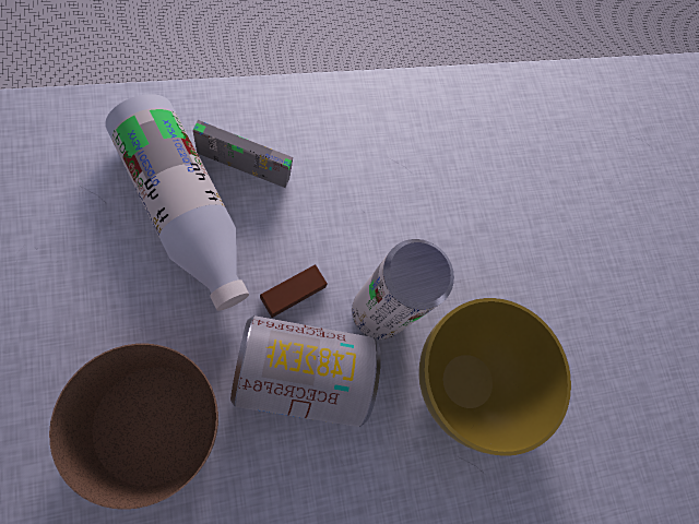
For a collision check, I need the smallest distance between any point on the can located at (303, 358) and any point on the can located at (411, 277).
0.8 centimeters
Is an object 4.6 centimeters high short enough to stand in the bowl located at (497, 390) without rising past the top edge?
Yes
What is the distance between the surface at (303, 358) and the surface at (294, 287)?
9.3 centimeters
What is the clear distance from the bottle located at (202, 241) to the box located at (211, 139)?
0.4 centimeters
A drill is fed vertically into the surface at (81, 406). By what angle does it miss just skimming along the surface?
7°
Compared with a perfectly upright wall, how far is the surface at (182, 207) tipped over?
82°
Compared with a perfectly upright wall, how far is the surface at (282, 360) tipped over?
90°
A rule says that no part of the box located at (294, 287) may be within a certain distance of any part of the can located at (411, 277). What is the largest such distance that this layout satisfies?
2.8 centimeters
